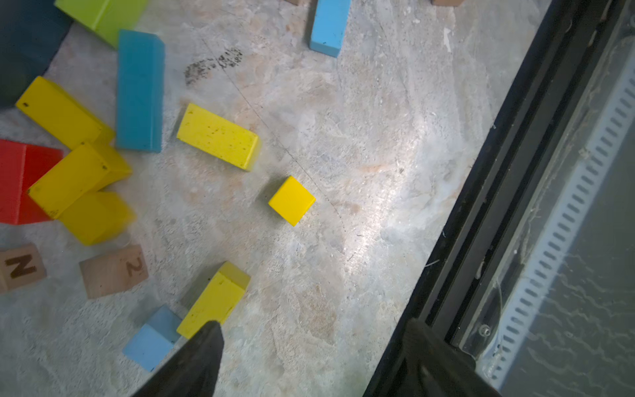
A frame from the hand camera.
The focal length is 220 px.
Q: Nudging the small yellow block near (223, 292) sideways with fingers on its left side in the camera's view: toward the gripper or away from the gripper?
Options: toward the gripper | away from the gripper
A: toward the gripper
Q: Suppose the frame were flipped horizontally; would the small yellow block near (223, 292) then be leftward of the larger yellow block near (93, 166)?
Options: yes | no
A: yes
Q: Of right or left, which half of the picture lacks the larger yellow block near (93, 166)?
Options: right | left
A: right
